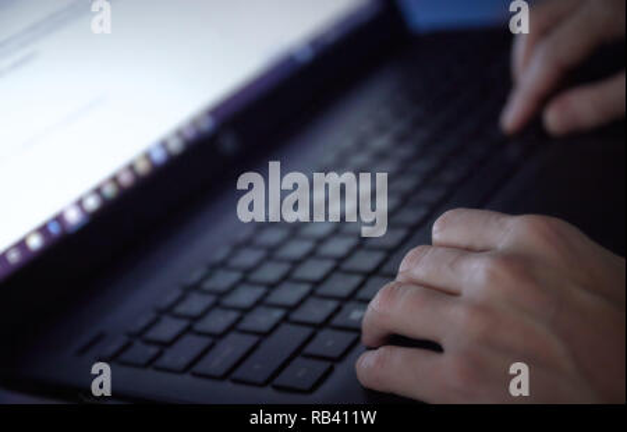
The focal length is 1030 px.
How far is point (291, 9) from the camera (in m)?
0.54
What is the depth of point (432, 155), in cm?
48.7
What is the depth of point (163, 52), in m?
0.48
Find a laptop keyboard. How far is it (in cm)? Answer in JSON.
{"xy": [318, 265], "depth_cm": 41.2}
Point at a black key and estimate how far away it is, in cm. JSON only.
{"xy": [272, 354], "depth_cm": 36.4}
